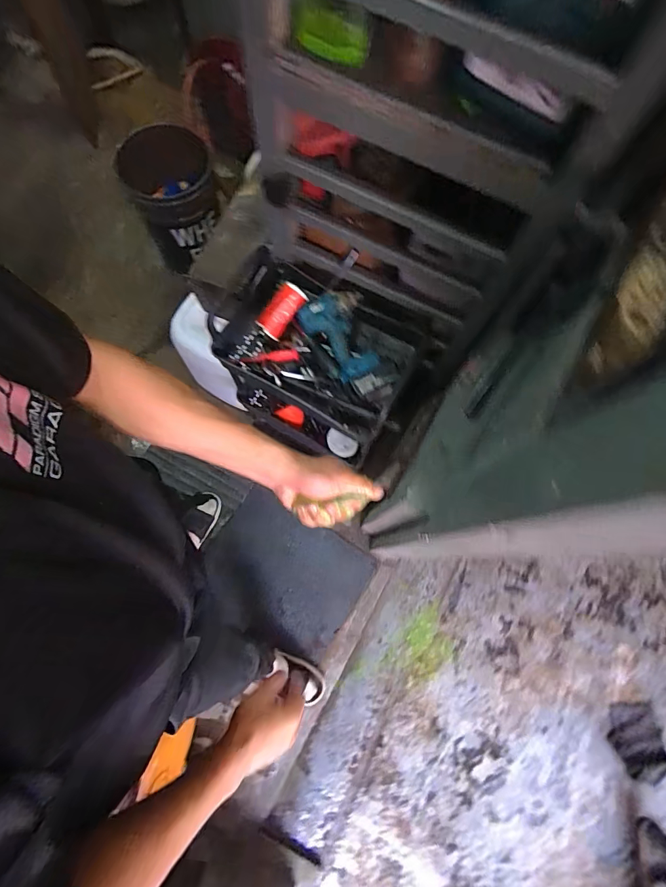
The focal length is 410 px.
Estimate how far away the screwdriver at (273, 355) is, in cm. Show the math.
Edge pixels: (240, 360), (299, 354)
True size across the view ≈ 13.3 cm
Size in the image = sqrt((299 - 240)^2 + (360 - 354)^2) = 59 px
Distance = focal length * true size / size in the image = 410 * 13.3 / 59 = 92.4 cm
